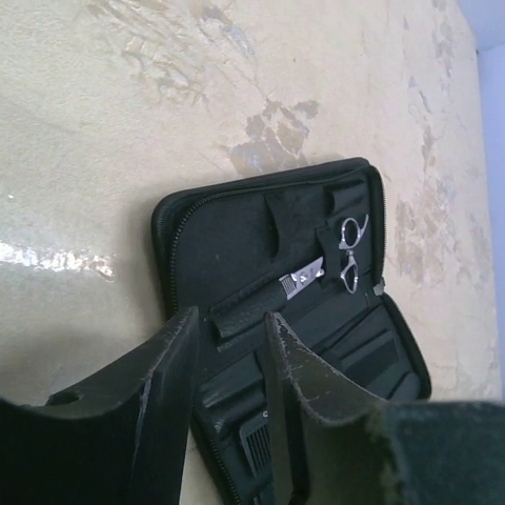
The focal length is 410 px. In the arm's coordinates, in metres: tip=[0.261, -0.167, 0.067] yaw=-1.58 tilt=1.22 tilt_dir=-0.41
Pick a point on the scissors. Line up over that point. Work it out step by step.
Scissors: at (352, 231)
Spot straight below the gripper: (143, 326)
Offset right in the image ~ 0.163 m
Offset up in the image ~ 0.074 m
Image right, in the arm's axes = (cos(yaw), sin(yaw)) = (cos(-1.58), sin(-1.58)) = (-0.009, -1.000)
Image up, in the arm's axes = (-sin(yaw), cos(yaw)) = (1.000, -0.009)
Move = offset right * image right + offset up * image up = 0.163 * (-0.009, -1.000) + 0.074 * (1.000, -0.009) = (0.073, -0.164) m
Goal = tip + move = (0.261, -0.167) + (0.073, -0.164) = (0.334, -0.331) m
Distance to move = sqrt(0.073**2 + (-0.164)**2) = 0.180 m
Lined up before the move (within 0.02 m)? 0.180 >= 0.02, so no
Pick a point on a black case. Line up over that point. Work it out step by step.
Black case: at (226, 239)
Spot straight below the gripper: (143, 326)
Offset right in the image ~ 0.038 m
Offset up in the image ~ 0.045 m
Image right, in the arm's axes = (cos(yaw), sin(yaw)) = (cos(-1.58), sin(-1.58)) = (-0.009, -1.000)
Image up, in the arm's axes = (-sin(yaw), cos(yaw)) = (1.000, -0.009)
Move = offset right * image right + offset up * image up = 0.038 * (-0.009, -1.000) + 0.045 * (1.000, -0.009) = (0.045, -0.038) m
Goal = tip + move = (0.261, -0.167) + (0.045, -0.038) = (0.306, -0.205) m
Distance to move = sqrt(0.045**2 + (-0.038)**2) = 0.059 m
Lined up before the move (within 0.02 m)? 0.059 >= 0.02, so no
